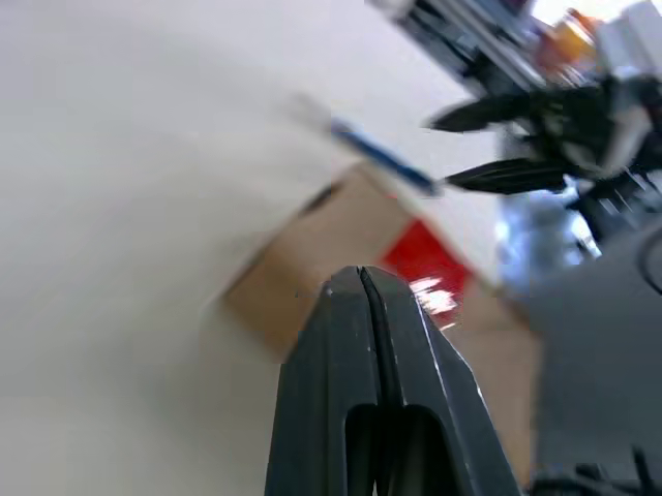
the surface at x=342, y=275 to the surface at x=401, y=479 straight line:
1.6 in
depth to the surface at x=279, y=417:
2.3 in
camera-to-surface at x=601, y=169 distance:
10.0 in
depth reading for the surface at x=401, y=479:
2.5 in
